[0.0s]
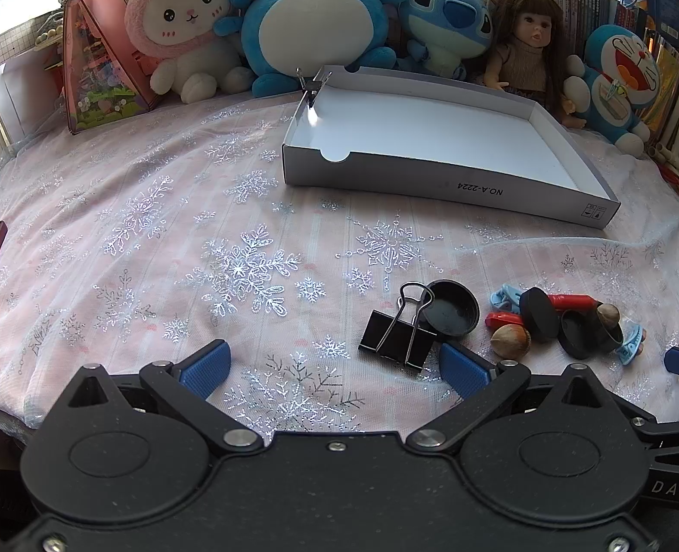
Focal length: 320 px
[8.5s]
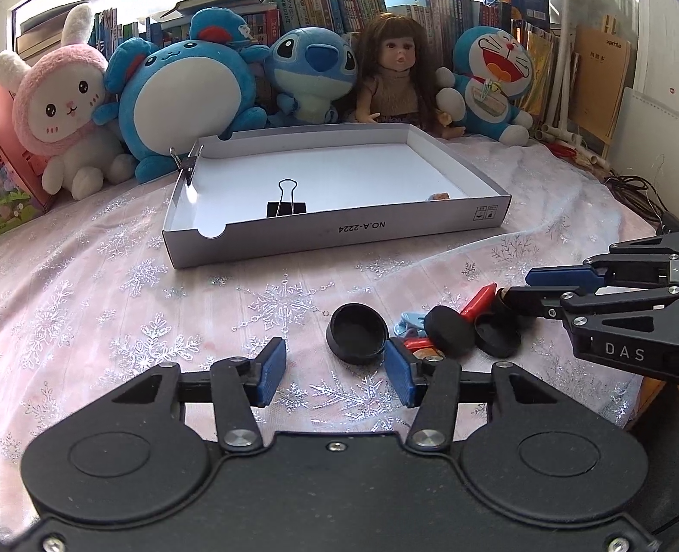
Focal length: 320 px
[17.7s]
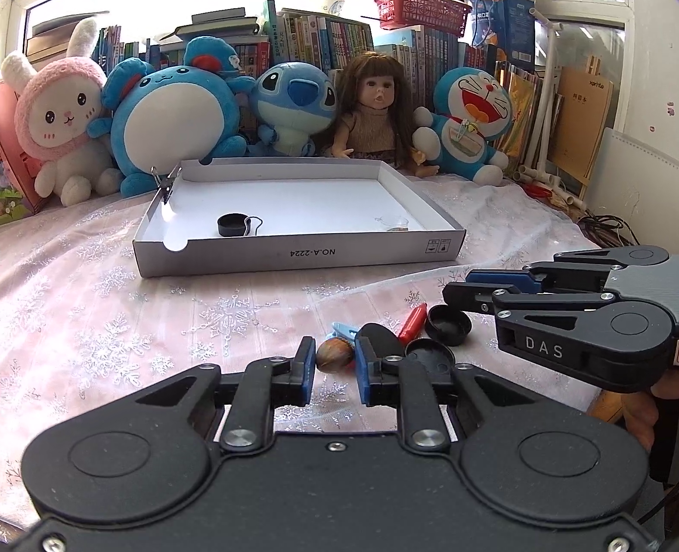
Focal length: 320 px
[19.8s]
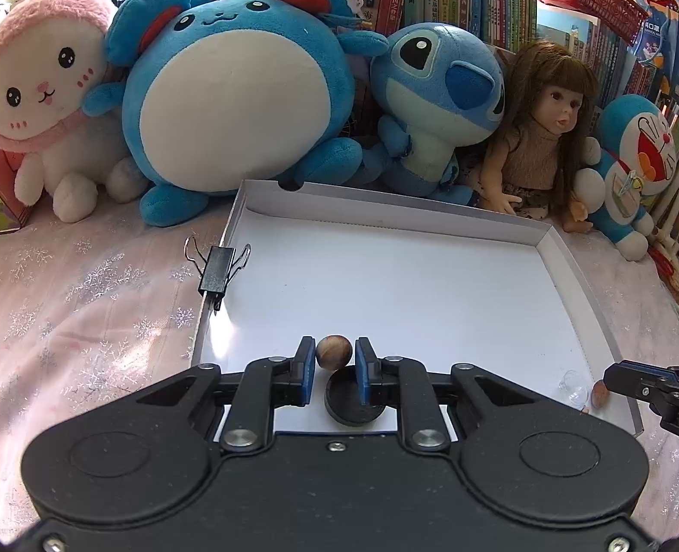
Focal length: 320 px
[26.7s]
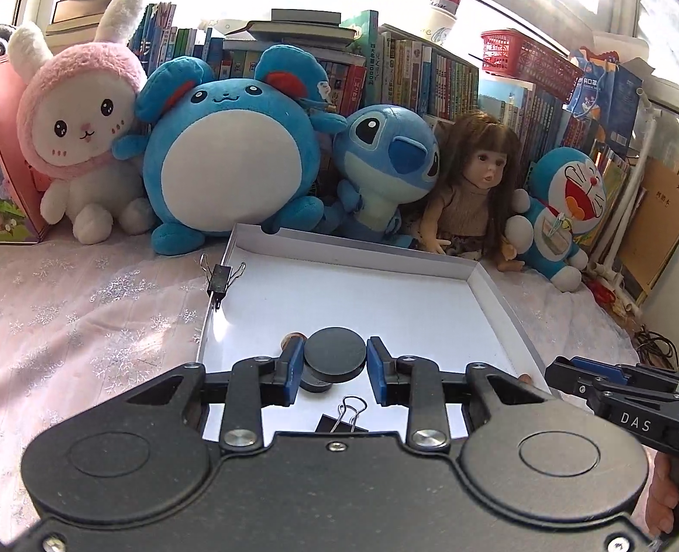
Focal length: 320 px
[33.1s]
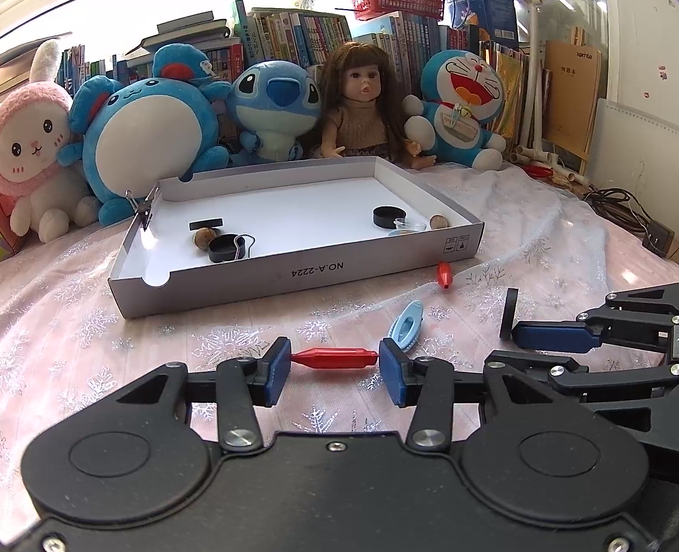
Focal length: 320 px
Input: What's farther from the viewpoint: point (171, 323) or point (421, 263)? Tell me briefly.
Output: Point (421, 263) lies farther out.
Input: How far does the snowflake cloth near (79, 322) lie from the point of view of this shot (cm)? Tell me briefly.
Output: That's 18.5 centimeters.
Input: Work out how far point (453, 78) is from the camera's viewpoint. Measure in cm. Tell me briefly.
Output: I'd say 47.0 centimeters.
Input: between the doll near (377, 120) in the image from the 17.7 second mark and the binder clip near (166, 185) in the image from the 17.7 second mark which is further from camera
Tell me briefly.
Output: Probably the doll.
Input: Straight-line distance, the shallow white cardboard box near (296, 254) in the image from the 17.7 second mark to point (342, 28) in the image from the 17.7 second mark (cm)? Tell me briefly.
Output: Around 55.9 centimeters.
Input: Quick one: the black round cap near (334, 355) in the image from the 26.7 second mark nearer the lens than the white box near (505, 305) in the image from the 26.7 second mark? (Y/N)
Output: Y.
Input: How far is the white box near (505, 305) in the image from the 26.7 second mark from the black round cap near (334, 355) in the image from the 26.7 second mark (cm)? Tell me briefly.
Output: About 25.7 centimeters, straight-line.
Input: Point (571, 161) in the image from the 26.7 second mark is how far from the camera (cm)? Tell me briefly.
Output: The camera is 41.2 centimeters from point (571, 161) in the image from the 26.7 second mark.
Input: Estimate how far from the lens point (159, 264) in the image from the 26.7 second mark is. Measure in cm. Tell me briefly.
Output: About 29.0 centimeters from the camera.
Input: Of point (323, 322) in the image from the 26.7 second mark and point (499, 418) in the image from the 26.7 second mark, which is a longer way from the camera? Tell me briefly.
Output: Point (323, 322) in the image from the 26.7 second mark is further away.
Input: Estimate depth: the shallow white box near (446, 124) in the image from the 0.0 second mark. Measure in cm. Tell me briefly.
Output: 31.5 centimeters, roughly.
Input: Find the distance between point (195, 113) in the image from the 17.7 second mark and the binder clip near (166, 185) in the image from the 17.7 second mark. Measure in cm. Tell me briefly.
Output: Best guess: 13.5 centimeters.
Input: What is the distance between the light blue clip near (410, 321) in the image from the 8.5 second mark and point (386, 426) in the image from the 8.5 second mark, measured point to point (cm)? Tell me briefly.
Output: Close to 6.0 centimeters.
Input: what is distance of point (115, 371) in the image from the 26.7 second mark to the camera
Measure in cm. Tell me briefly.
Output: 18.7 centimeters, roughly.
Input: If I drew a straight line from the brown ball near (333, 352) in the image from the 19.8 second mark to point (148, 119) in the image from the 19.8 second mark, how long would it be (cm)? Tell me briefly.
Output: Roughly 20.3 centimeters.
